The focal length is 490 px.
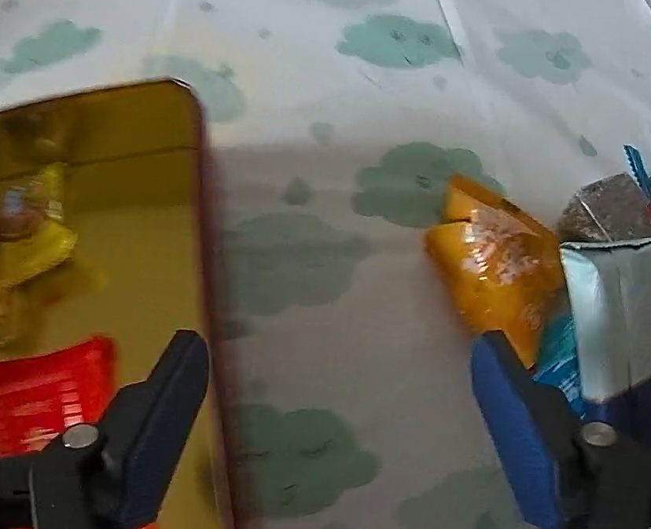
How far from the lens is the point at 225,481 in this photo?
120 millimetres

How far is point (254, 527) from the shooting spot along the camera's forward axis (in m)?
0.157

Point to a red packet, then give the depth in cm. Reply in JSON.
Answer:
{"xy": [48, 387], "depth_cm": 15.8}

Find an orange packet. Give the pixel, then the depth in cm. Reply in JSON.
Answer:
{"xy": [492, 262], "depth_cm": 16.3}

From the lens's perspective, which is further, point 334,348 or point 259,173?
point 259,173

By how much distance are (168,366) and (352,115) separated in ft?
0.531

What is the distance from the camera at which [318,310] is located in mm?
188

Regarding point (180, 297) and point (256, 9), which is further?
point (256, 9)

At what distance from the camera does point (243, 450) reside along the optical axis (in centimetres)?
16.8

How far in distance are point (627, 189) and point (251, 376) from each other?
17.5 centimetres

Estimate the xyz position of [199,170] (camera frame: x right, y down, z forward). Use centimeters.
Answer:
(-4.2, -3.0, 15.4)

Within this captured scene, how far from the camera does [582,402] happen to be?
0.466 ft

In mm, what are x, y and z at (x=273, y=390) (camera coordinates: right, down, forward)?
(-20, 47, 177)

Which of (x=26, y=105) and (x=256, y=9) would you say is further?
(x=256, y=9)

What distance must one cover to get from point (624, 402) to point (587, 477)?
0.284 feet

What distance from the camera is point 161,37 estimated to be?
0.243 m

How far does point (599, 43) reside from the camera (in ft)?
0.830

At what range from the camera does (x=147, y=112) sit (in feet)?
0.591

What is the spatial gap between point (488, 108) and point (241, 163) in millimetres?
126
